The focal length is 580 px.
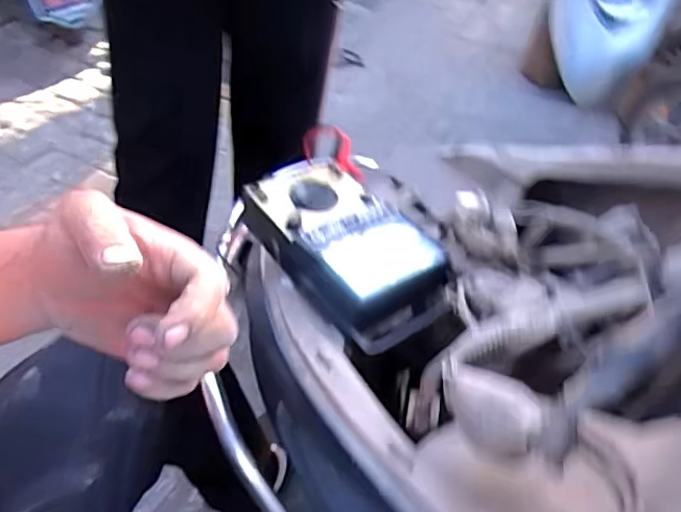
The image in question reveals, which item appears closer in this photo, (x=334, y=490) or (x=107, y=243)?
(x=107, y=243)

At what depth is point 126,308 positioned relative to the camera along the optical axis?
0.363 metres

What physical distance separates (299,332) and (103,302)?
152 mm

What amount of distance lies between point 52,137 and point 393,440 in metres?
1.722

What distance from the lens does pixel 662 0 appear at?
1959 millimetres

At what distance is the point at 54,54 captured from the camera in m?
2.214

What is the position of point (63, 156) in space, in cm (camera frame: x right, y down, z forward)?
(-79.1, -28.5, 167.4)

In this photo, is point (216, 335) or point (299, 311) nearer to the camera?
point (216, 335)

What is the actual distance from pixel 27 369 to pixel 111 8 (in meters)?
0.590

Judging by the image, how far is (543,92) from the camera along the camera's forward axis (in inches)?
86.25

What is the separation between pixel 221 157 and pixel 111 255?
72.3 centimetres

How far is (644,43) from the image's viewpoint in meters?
2.000

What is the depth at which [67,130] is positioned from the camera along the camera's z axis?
176.0 cm

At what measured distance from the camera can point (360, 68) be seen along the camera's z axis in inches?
86.04

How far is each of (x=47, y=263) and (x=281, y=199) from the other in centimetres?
21.3

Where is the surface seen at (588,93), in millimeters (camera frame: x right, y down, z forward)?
(934, -609, 2159)

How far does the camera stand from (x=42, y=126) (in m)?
1.774

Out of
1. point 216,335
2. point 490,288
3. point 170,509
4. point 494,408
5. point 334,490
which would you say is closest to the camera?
point 494,408

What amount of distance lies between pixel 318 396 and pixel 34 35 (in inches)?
93.05

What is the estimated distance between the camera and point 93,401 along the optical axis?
56.1 cm

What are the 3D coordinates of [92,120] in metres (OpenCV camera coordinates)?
(-0.754, -0.412, 1.781)

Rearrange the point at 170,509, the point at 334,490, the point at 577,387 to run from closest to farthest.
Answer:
the point at 577,387, the point at 334,490, the point at 170,509
